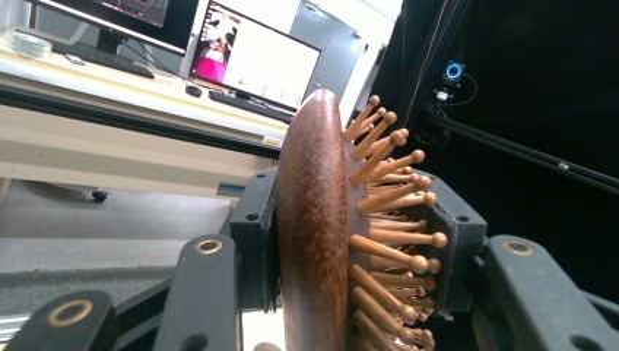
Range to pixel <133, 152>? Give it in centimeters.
121.0

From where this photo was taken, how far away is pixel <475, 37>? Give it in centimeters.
132.2

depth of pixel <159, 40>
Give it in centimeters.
141.3

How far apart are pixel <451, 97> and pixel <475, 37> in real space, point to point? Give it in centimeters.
25.9

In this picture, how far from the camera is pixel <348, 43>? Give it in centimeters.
453.8

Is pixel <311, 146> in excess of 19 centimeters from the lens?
No.

